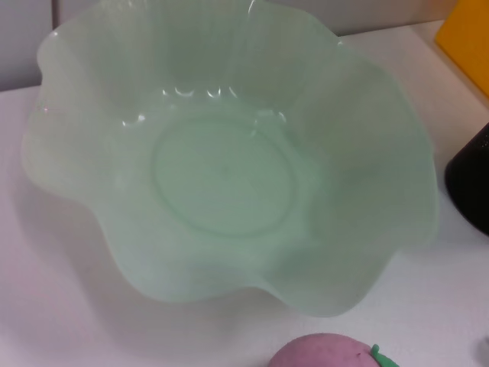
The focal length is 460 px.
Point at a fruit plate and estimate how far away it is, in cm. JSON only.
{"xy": [238, 152], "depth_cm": 30.4}
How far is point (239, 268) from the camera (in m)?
0.254
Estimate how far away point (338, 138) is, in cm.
30.9
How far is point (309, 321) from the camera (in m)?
0.247
